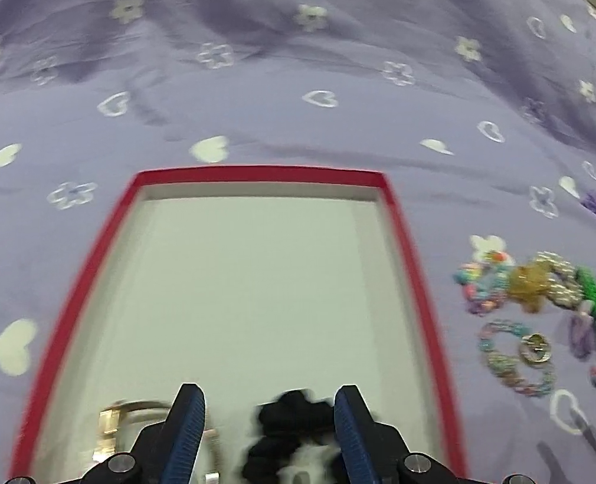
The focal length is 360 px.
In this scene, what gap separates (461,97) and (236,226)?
400 millimetres

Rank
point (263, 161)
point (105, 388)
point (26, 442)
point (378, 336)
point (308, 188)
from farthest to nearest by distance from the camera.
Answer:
point (263, 161) → point (308, 188) → point (378, 336) → point (105, 388) → point (26, 442)

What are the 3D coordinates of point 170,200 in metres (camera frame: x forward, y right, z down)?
(0.300, -0.108, -0.038)

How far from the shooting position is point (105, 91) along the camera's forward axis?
376mm

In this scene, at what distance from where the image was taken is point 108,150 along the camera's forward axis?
329 mm

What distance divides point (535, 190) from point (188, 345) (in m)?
0.394

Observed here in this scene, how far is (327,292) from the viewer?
9.30 inches

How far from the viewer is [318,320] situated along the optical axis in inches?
8.60

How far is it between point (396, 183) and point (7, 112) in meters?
0.483

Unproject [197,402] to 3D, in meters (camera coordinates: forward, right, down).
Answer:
(0.100, -0.030, 0.048)

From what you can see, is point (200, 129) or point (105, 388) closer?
point (105, 388)

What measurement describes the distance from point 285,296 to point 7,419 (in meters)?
0.191

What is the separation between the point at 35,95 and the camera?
1.194 ft

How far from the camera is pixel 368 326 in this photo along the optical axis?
217mm

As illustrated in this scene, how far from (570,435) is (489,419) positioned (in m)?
0.070

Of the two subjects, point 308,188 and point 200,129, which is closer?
point 308,188

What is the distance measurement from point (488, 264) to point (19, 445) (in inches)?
13.36

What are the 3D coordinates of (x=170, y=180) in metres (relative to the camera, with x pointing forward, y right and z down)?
(0.298, -0.108, -0.055)

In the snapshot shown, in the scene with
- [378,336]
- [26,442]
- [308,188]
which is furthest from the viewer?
[308,188]

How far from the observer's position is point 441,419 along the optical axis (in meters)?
0.154

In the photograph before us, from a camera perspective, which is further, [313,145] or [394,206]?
[313,145]

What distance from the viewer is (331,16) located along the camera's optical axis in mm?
433

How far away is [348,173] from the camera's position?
302 mm
